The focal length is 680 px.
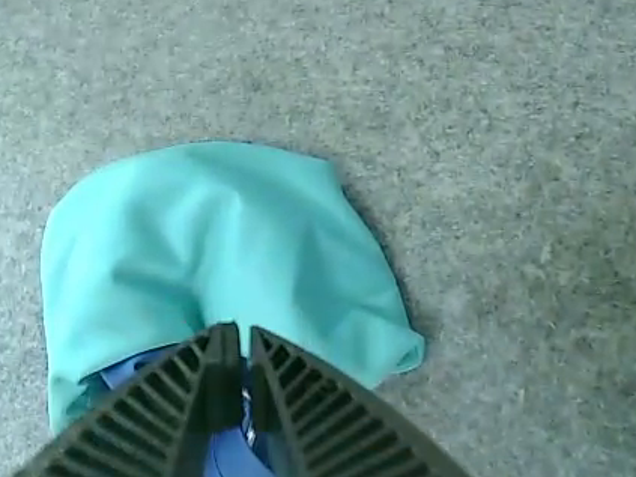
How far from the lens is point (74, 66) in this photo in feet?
1.38

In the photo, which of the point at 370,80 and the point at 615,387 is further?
the point at 370,80

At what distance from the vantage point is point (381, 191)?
14.14 inches

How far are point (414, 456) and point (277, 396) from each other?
0.078 ft

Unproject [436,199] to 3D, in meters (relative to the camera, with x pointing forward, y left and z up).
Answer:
(0.353, -0.061, 0.020)

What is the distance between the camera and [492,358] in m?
0.32

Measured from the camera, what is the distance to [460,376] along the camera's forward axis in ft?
1.06

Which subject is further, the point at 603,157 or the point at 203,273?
the point at 603,157

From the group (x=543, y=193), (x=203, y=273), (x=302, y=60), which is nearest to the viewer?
(x=203, y=273)

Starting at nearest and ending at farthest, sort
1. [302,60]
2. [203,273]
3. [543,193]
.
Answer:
1. [203,273]
2. [543,193]
3. [302,60]

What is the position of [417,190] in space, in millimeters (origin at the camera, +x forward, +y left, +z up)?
(356, -52, 25)

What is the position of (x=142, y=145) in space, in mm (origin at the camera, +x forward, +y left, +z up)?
(395, 104, 55)

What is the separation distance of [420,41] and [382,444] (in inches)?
12.77

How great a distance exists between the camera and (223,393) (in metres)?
0.12

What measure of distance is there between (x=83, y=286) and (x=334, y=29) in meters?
0.21

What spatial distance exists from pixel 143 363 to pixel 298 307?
0.221ft

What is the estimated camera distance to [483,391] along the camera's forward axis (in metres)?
0.32

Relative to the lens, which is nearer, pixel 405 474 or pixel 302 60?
pixel 405 474

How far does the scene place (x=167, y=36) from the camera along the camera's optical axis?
16.39 inches

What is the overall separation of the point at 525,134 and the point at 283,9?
161 millimetres

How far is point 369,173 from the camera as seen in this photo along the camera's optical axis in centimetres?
36.3

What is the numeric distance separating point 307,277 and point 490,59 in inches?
6.60

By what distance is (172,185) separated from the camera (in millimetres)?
304
